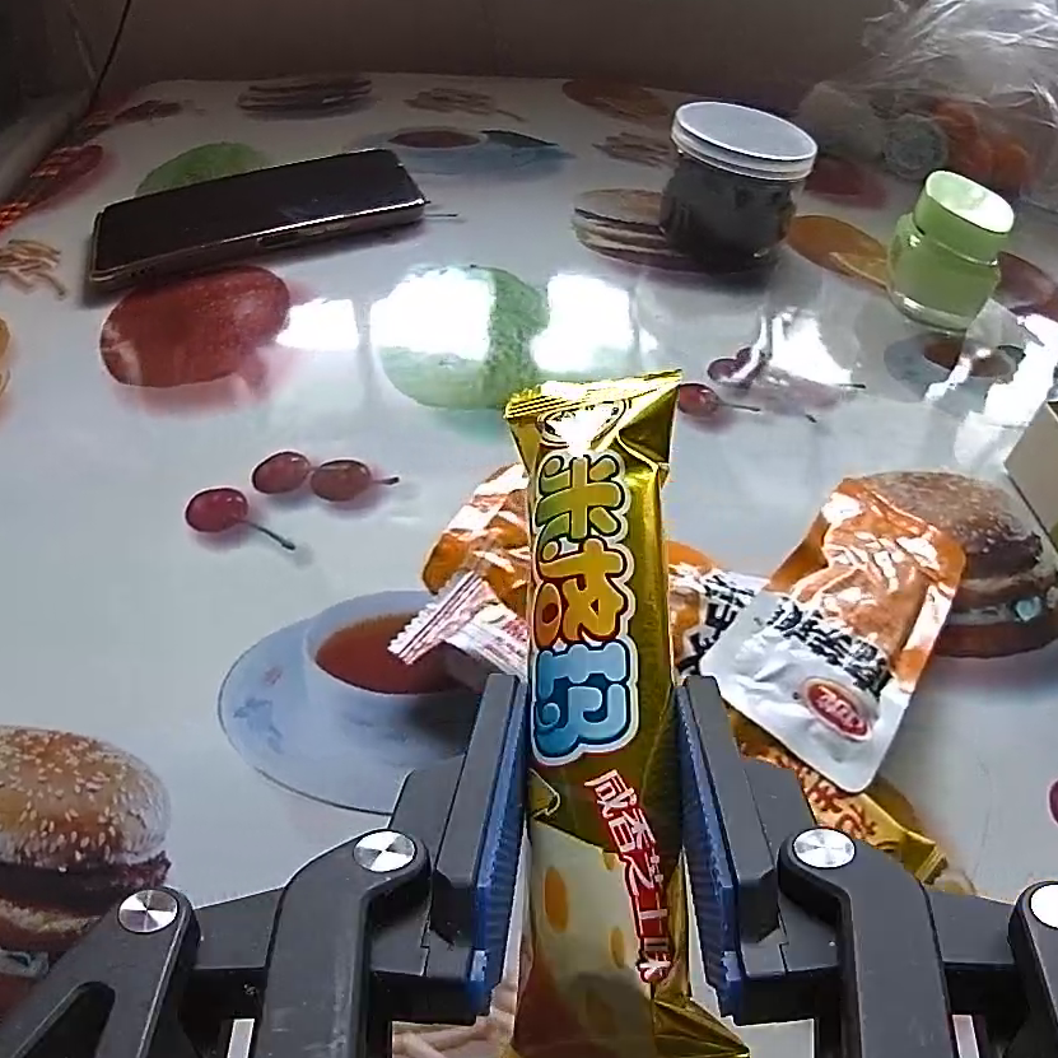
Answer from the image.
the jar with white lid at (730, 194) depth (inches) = 13.6
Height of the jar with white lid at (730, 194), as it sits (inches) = 2.3
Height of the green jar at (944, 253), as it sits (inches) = 2.5
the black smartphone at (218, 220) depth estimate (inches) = 12.6
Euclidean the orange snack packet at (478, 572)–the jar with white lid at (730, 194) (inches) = 8.9
